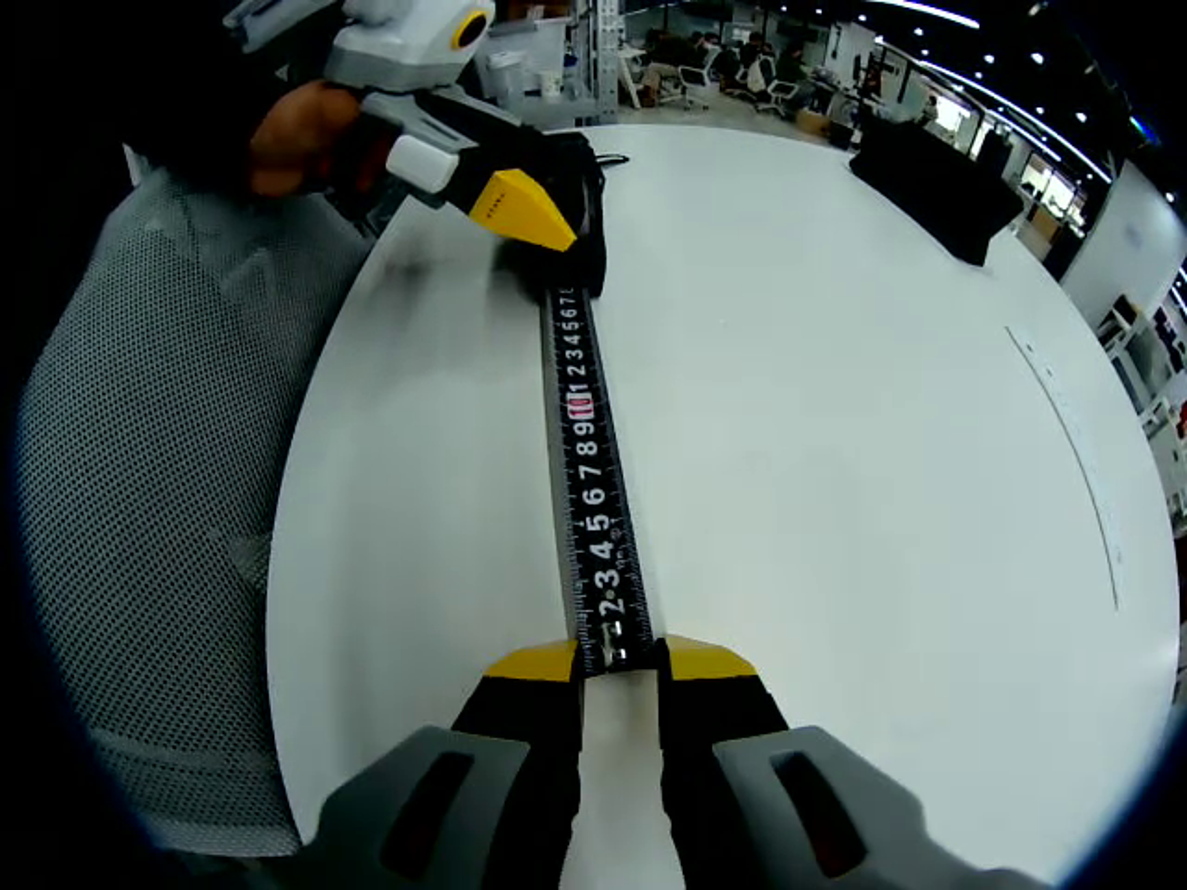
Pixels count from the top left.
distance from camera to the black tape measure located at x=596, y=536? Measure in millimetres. Roughly 132 millimetres from the viewpoint.
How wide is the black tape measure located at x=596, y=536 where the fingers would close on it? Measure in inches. Maybe 1.0 inches.
